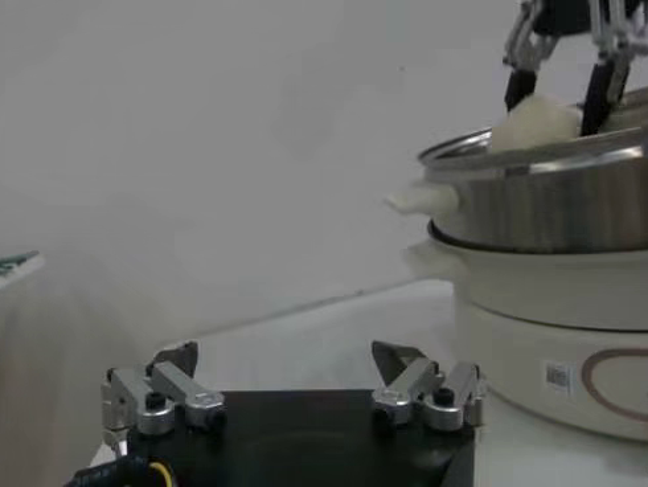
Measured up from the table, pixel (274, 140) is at 27.2 centimeters.
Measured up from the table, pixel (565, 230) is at 16.3 centimeters.
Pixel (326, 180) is 19.3 centimeters above the table.
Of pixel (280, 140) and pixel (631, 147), pixel (280, 140) is higher.
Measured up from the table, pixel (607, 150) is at 21.0 centimeters.
